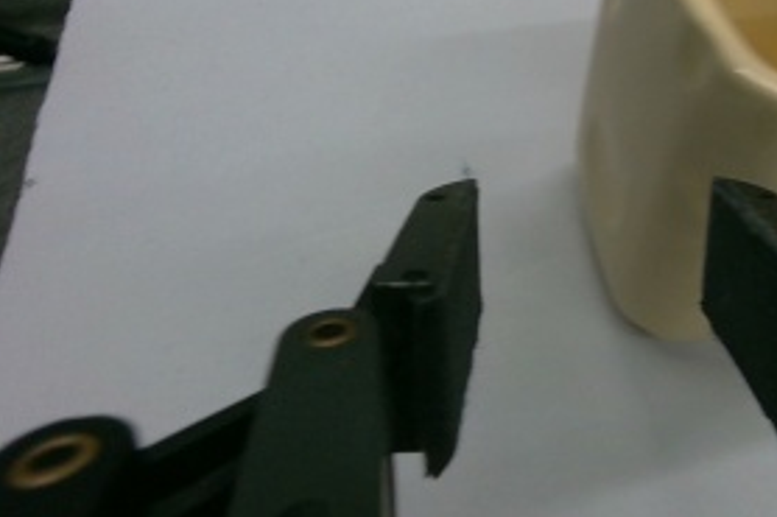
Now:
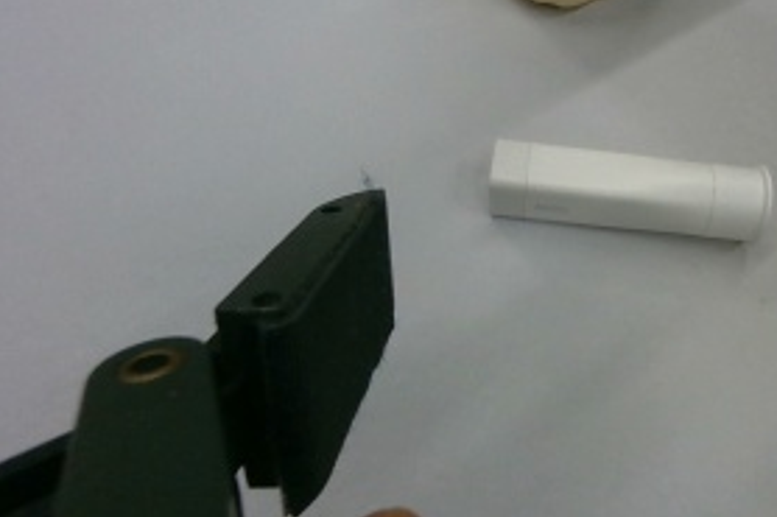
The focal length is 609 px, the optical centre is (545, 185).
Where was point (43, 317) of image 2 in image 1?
[600, 422]
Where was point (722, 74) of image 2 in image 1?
out of view
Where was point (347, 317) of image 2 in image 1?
on the gripper
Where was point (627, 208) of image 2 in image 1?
out of view
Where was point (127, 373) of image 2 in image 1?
on the gripper
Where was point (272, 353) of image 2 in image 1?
on the gripper
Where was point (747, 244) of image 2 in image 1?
out of view
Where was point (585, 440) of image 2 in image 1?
out of view
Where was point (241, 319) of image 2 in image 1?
on the gripper
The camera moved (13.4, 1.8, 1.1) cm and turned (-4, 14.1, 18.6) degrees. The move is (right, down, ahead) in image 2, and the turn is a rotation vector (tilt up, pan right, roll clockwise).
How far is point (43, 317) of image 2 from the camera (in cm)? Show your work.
In image 1: (600, 422)
Lens distortion: small
Without the rotation = (600, 422) rotated by (4, -14.1, -18.6) degrees = (517, 368)
Shift in x = 517 - 43 = 474 px
Pixels from centre = 517 - 545 = -28 px
Depth = (focal length * move right - pixels from centre * move ahead) / shift = (609 * 13.4 - (-28) * 1.1) / 474 = (8160.6 - (-30.8)) / 474 = 8191.4 / 474 = 17.3 cm
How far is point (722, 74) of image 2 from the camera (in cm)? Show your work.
In image 1: out of view, so can't triangulate
Depth by eye: about 25.5 cm
